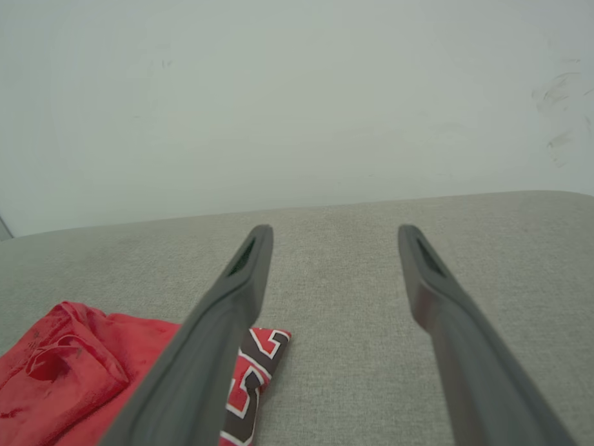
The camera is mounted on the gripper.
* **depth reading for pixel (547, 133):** 0.543 meters.
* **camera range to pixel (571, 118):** 0.522 meters.
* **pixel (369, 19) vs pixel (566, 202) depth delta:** 0.136 meters.
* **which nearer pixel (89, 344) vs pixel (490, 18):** Pixel (89, 344).
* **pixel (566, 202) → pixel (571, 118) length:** 0.248 meters.
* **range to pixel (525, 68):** 0.506 meters.
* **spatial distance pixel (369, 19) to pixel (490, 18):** 0.205 meters.
